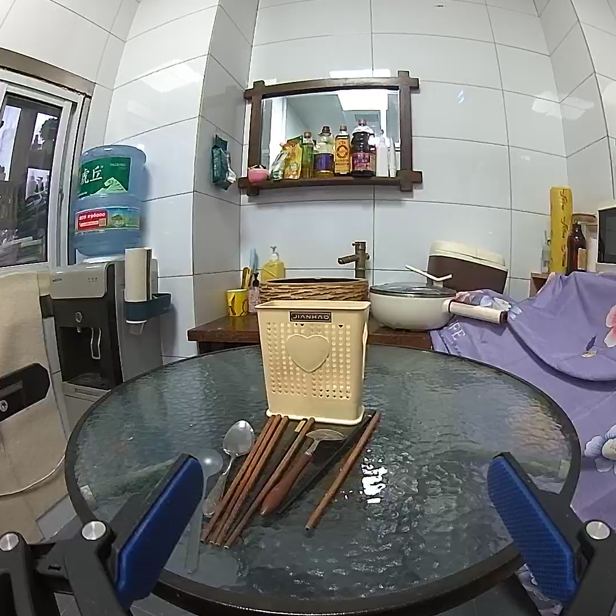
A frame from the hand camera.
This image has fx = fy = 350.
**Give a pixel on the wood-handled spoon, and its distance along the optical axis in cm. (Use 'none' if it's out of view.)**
295,470, 33.2 centimeters

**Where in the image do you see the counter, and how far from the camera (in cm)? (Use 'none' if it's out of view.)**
458,441, 41.8 centimeters

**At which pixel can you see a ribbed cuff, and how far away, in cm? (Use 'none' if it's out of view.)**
none

